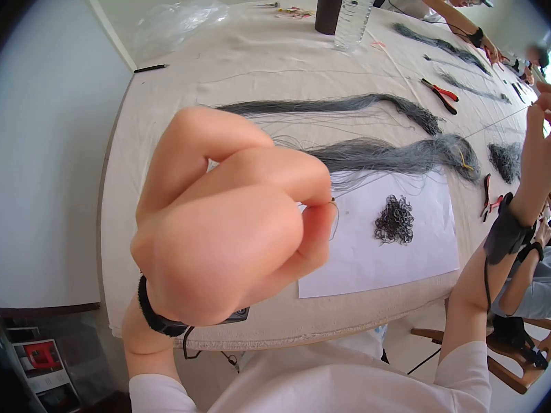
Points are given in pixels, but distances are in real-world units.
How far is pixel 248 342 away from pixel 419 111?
52.9 centimetres

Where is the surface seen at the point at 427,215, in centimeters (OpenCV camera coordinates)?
(25.7, 1.5, 28.7)

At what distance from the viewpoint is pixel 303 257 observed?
9.2 cm

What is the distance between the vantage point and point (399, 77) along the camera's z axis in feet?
1.203

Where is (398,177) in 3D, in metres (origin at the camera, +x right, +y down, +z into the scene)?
(0.203, -0.048, 0.304)

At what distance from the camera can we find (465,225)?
0.279m

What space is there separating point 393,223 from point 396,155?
119 millimetres

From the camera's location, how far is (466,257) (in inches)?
10.39

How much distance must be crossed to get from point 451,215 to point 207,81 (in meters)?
0.545

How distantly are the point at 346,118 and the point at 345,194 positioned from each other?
14.4 centimetres

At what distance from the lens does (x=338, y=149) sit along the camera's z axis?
12.30 inches

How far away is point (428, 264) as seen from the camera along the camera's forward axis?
0.878ft

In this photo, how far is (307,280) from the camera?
10.69 inches

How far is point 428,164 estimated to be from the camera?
307 millimetres

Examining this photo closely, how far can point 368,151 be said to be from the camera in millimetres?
311

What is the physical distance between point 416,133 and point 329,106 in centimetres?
18.2

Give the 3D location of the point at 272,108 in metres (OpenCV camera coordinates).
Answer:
(-0.006, -0.171, 0.342)

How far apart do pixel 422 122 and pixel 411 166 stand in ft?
0.394
